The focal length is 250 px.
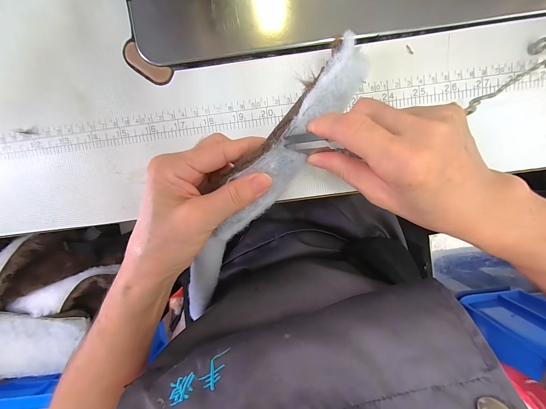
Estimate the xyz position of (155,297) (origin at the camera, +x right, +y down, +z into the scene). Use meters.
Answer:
(-0.086, 0.068, 0.182)

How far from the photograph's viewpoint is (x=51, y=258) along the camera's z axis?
299mm

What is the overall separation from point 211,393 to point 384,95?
0.254 metres

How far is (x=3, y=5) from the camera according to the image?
8.39 inches

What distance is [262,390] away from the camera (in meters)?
0.151

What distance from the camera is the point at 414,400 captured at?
139 mm

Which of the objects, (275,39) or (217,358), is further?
(275,39)

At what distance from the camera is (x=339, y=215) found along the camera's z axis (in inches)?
14.36

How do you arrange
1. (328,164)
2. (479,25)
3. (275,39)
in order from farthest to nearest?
(275,39), (479,25), (328,164)

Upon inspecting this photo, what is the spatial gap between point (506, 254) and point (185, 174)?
0.715ft

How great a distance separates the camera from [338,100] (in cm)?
18.2

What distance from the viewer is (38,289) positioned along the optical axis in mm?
309

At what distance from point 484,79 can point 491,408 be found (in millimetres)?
230

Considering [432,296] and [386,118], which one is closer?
[386,118]

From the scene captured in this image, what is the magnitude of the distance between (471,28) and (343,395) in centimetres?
28.4

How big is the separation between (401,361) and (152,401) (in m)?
0.160

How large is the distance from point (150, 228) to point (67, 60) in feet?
0.600

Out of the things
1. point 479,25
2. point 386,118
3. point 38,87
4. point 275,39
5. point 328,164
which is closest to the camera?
point 386,118

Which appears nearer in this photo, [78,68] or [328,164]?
[328,164]

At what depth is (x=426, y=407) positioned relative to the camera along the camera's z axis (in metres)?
0.136

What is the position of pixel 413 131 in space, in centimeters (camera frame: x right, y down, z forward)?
(7.5, -3.9, 13.2)

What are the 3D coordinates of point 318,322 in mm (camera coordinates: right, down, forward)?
(32, 84, 176)

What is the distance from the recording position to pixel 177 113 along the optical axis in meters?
0.212
